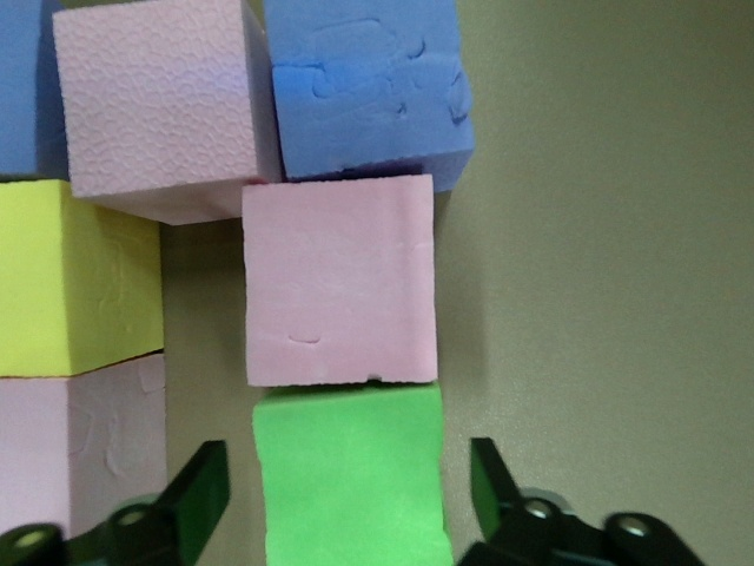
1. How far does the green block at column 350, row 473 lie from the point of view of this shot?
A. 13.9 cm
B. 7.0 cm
A
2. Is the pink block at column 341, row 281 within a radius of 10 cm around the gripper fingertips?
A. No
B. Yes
B
